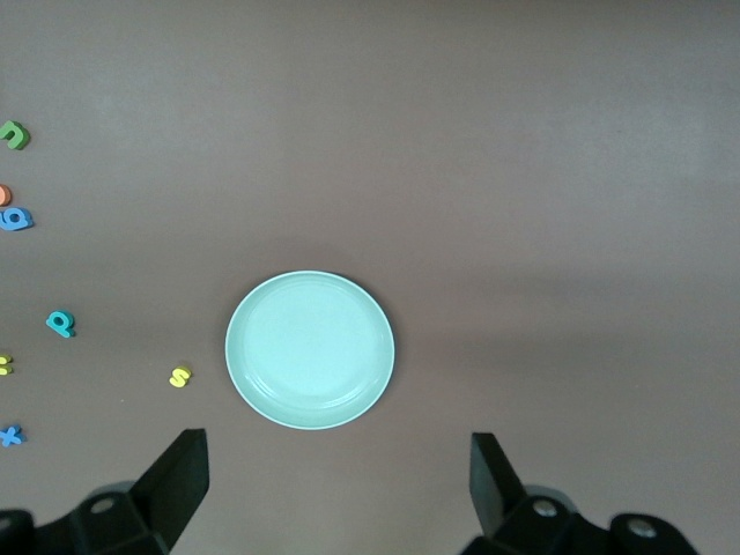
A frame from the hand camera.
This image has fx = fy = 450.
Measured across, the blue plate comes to 196 mm.
